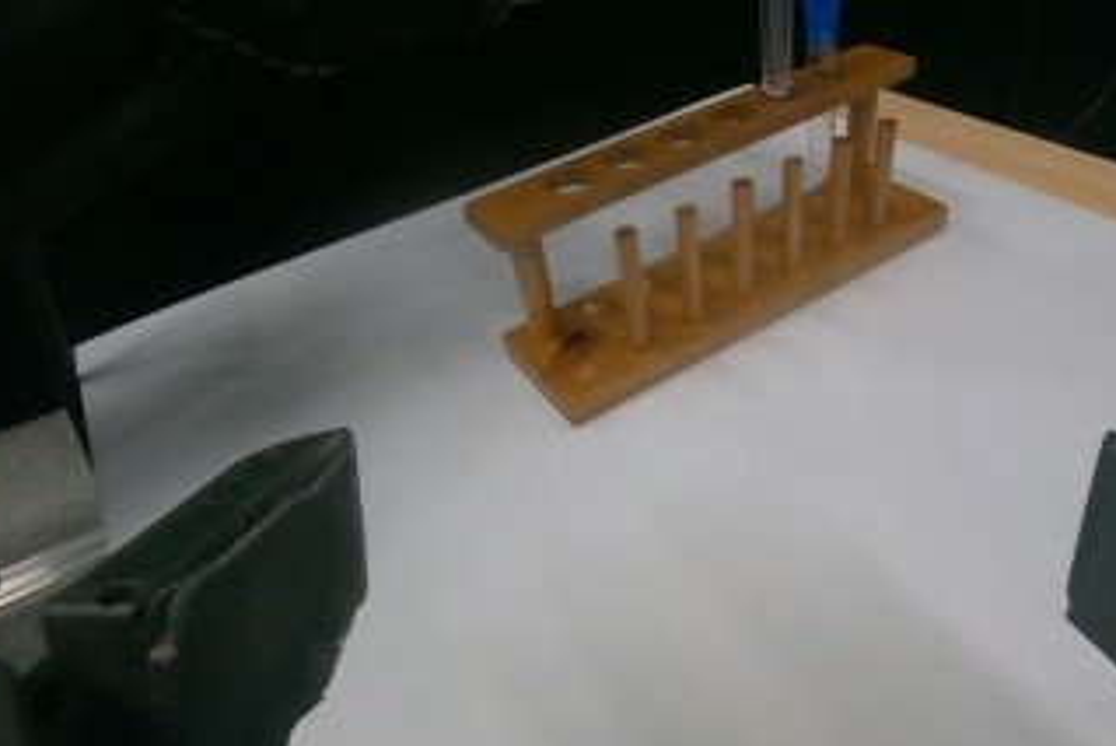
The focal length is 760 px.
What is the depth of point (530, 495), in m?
0.31
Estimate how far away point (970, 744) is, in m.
0.22
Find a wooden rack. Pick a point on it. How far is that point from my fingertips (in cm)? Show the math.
Where the fingertips would meet: pixel (699, 463), depth: about 11.2 cm
Wooden rack: pixel (599, 344), depth: about 35.4 cm
Forward = object depth - fingertip depth = 35.4 - 11.2 = 24.2 cm
Right of the fingertips: about -2.7 cm
Down from the fingertips: about -4.1 cm
Straight-line distance = sqrt(forward^2 + right^2 + down^2) = sqrt(24.2^2 + (-2.7)^2 + (-4.1)^2) = 24.7 cm
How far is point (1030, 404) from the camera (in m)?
0.31
